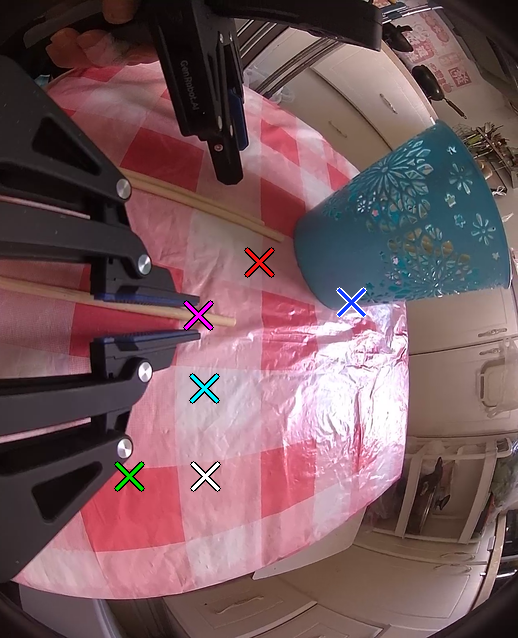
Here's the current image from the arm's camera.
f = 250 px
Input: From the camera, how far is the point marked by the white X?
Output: 0.119 meters
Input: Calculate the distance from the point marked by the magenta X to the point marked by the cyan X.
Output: 0.041 meters
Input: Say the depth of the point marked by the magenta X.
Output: 0.136 meters
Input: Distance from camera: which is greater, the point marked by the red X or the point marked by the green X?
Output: The point marked by the red X
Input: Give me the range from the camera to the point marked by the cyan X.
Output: 0.132 meters
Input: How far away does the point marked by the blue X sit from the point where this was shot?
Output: 0.194 meters
